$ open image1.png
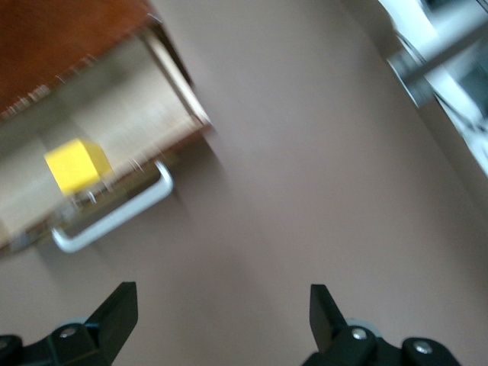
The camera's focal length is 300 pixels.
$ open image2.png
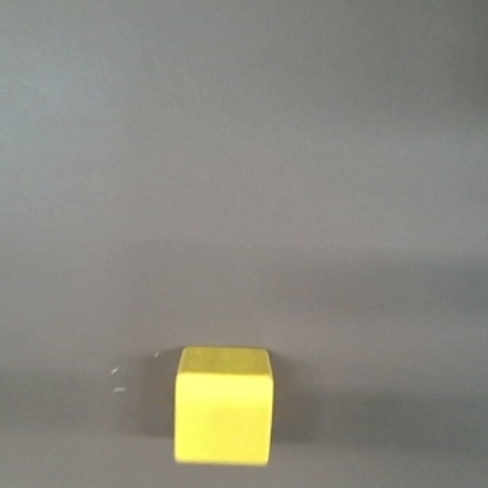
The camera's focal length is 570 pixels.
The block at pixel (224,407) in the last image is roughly 0.049m across.
